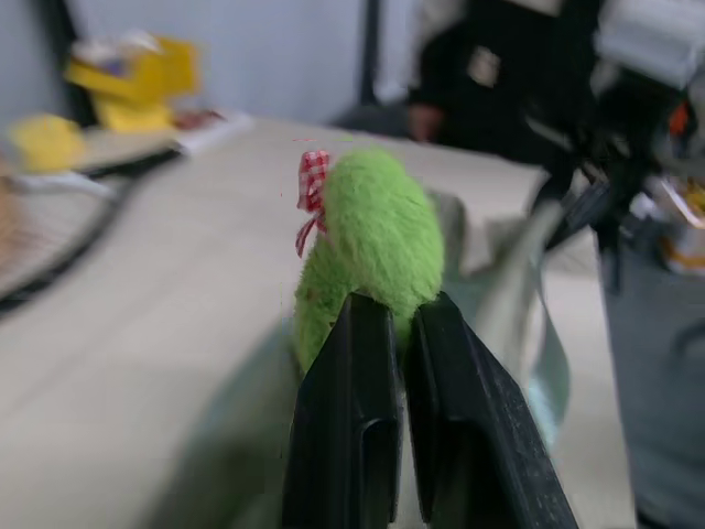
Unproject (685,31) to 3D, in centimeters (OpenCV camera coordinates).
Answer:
(14.1, -9.9, 18.0)

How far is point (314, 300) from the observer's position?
125mm

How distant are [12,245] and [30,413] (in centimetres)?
19.5

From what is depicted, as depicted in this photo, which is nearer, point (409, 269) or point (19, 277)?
point (409, 269)

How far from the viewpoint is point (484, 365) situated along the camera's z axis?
6.9 centimetres

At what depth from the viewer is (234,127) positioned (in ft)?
2.392

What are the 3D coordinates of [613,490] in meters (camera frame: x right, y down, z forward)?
(0.159, 0.137, 0.259)

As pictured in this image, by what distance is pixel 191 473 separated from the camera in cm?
25.1

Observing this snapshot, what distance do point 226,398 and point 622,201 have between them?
0.269m

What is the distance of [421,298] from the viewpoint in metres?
0.079

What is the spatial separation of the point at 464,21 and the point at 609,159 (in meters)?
0.700

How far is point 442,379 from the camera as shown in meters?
0.065

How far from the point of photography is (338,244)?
0.089m

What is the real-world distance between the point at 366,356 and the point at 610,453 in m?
0.291

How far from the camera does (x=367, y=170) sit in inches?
3.55

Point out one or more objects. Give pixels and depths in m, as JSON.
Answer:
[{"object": "green plush keychain", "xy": [375, 248], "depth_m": 0.081}]

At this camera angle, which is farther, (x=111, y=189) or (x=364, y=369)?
(x=111, y=189)

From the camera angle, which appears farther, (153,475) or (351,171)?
(153,475)
